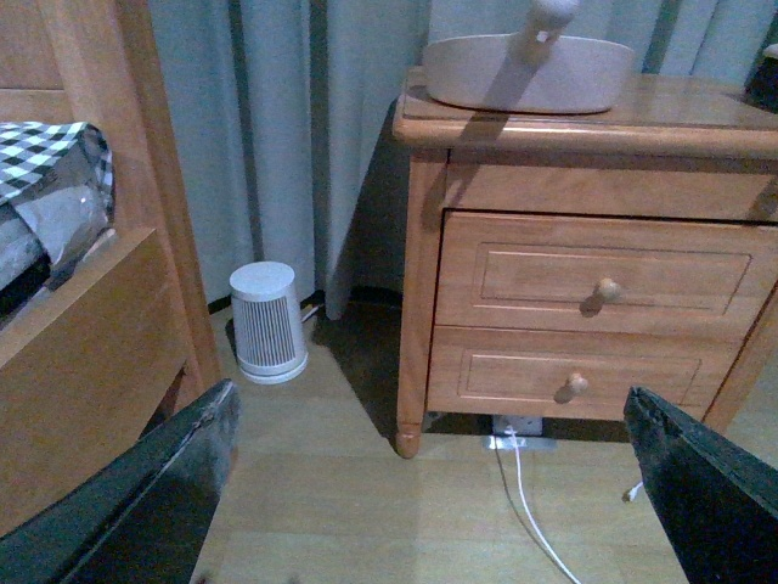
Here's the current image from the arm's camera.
Camera view: the dustpan left or right of the gripper?
Answer:
right
How far does the TCP still need to travel forward to reach the level of the dustpan, in cm?
Answer:
39.6
